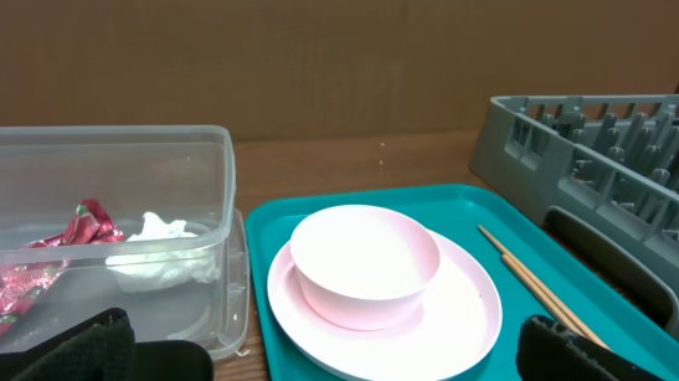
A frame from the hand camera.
**Question:** So how far is the spot at (x=266, y=367) from the spot at (x=117, y=8)? In cm, please.
**Answer:** I get 46.0 centimeters.

**Question:** How do the spot at (x=117, y=8) and the spot at (x=171, y=116) compare, which is closer to the camera?
**Answer:** Closer: the spot at (x=117, y=8)

**Question:** Work out how far the spot at (x=596, y=334) is from the spot at (x=170, y=334). In cm, please.
**Answer:** Looks like 33.1 centimeters.

**Question:** Is the spot at (x=44, y=199) more than 21 centimeters from where the picture was taken?
**Answer:** Yes.

**Question:** How far does the spot at (x=596, y=334) lie from the point of view of this shot? In cm, please.
**Answer:** It's about 32.9 centimeters away.

**Question:** How far away from the viewer does the spot at (x=266, y=367) sit? In cm, please.
**Answer:** The camera is 28.0 centimeters from the spot at (x=266, y=367).

